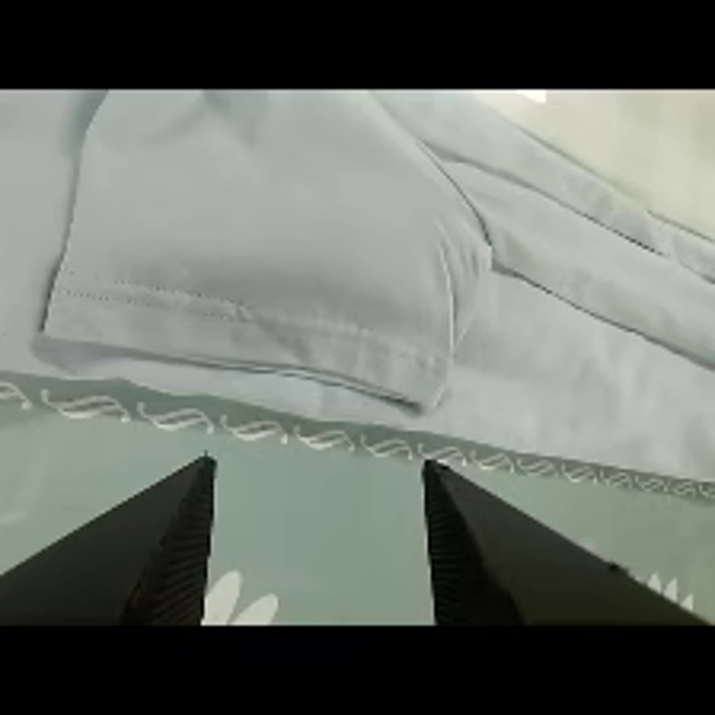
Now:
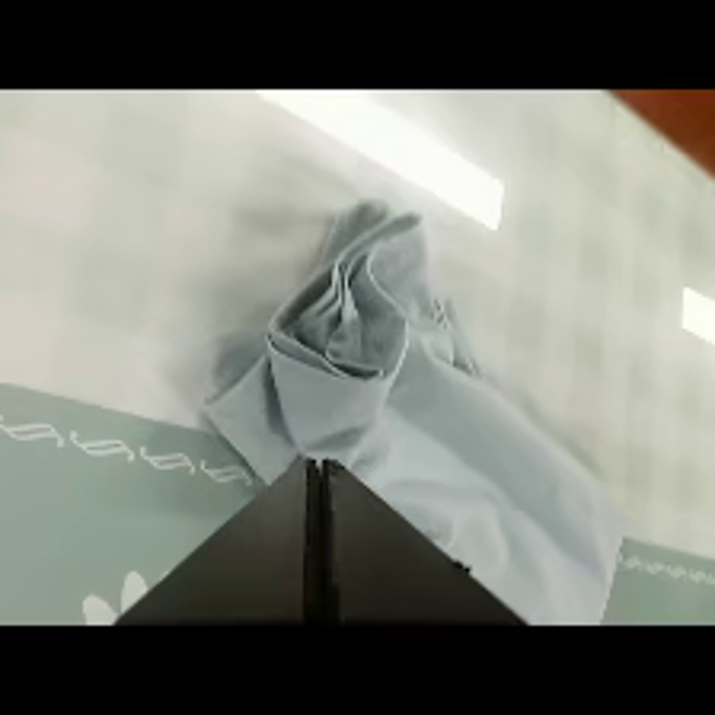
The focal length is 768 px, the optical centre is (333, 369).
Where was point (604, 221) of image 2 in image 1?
out of view
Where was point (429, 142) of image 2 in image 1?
out of view
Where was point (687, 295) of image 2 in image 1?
out of view
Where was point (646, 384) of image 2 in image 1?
out of view
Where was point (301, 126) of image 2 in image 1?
out of view
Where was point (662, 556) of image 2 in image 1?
out of view
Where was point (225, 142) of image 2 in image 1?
out of view
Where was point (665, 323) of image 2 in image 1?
out of view
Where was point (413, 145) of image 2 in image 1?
out of view
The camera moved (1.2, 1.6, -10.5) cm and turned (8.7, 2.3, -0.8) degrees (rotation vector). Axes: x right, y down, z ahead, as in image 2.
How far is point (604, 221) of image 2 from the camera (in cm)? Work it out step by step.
In image 1: out of view, so can't triangulate
Estimated depth ≈ 65.3 cm
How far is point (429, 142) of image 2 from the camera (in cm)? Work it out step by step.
In image 1: out of view, so can't triangulate
Estimated depth ≈ 53.0 cm
